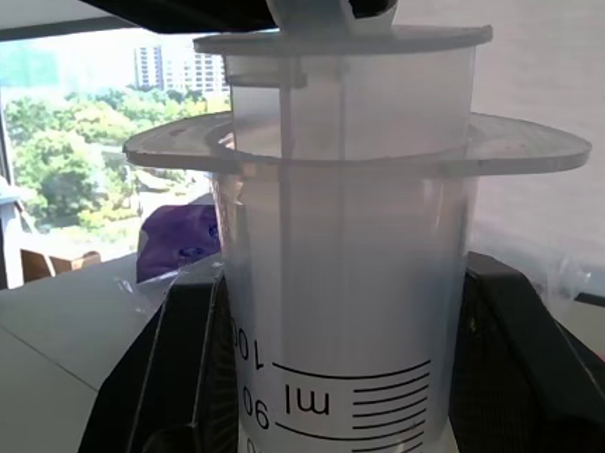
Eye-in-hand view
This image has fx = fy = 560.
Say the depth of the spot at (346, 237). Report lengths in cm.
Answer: 6.9 centimeters
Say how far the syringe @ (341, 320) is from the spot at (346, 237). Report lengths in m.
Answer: 0.011 meters
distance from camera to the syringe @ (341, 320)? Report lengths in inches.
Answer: 2.8 inches
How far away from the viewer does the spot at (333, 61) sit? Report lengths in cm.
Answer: 6.7 centimeters
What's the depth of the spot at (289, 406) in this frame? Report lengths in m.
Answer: 0.076 meters
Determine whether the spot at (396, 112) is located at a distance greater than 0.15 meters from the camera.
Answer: no
